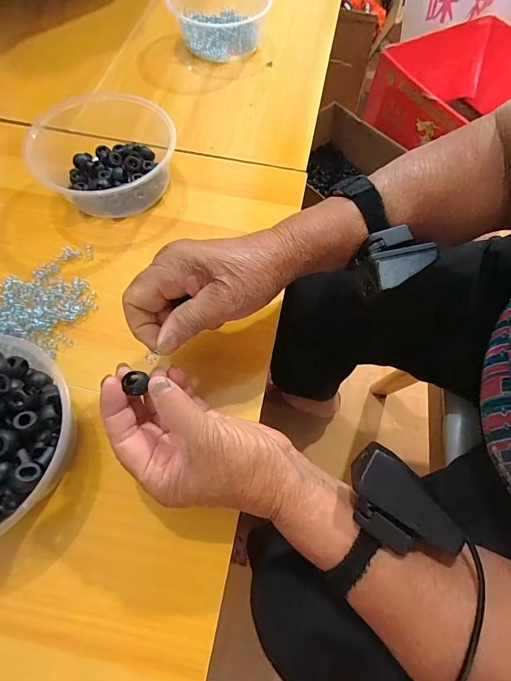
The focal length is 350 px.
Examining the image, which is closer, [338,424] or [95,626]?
[95,626]

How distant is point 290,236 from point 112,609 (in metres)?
0.284

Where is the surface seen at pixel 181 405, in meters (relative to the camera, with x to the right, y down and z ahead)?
(-0.047, 0.041, 0.225)

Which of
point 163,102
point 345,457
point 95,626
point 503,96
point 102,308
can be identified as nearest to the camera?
point 95,626

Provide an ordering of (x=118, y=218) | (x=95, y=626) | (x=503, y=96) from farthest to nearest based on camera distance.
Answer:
(x=503, y=96), (x=118, y=218), (x=95, y=626)

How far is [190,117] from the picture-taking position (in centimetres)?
47.5

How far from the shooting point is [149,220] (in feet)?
1.239

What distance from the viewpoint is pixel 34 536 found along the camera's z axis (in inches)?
10.40

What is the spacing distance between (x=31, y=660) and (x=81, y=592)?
4.2cm

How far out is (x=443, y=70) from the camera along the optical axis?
2.853 ft

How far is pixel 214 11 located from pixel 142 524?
67.4cm

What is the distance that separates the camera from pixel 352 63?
1.018 metres

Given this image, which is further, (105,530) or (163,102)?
(163,102)

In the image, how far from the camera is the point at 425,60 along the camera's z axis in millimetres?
839

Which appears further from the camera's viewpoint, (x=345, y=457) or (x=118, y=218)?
(x=345, y=457)

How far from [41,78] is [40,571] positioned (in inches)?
21.67

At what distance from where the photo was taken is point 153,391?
0.232 m

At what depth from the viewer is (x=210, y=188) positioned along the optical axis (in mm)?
393

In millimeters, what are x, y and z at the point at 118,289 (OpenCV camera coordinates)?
(-134, -50, 344)

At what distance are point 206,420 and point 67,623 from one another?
17.0cm

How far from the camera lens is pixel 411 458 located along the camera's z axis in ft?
2.501

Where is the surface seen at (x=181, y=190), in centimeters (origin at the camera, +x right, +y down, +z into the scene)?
(-8.3, -17.1, 39.2)

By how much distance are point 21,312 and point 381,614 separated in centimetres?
36.2
